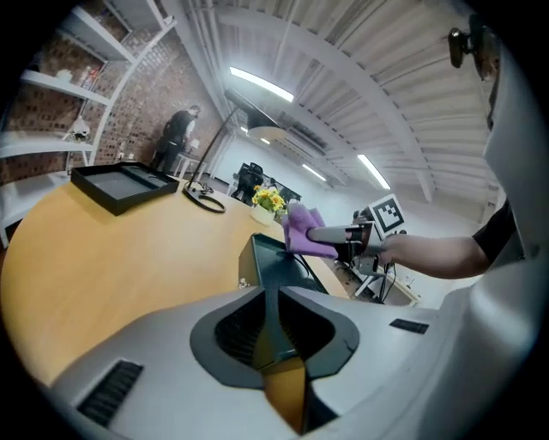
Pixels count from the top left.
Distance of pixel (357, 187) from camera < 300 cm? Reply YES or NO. NO.
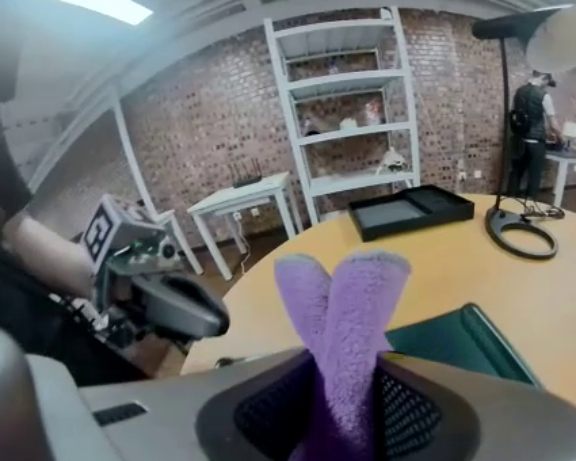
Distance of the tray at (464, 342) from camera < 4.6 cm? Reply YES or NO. NO.
